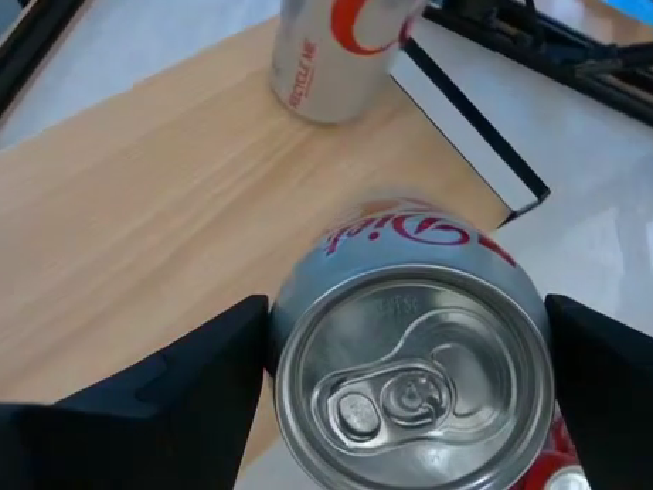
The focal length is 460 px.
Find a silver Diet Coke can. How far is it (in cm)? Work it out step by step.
Location: (414, 383)
Opposite edges: (272, 344), (546, 344)
Apparent size = 546 - 272 = 274 px
Physical size ~ 5.4 cm
Distance = focal length * physical size / apparent size = 460 * 5.4 / 274 = 9.1 cm
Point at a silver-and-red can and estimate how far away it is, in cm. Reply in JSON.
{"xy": [347, 17], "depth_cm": 19.4}
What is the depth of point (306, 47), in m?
0.218
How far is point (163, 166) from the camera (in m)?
0.241
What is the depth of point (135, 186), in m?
0.234
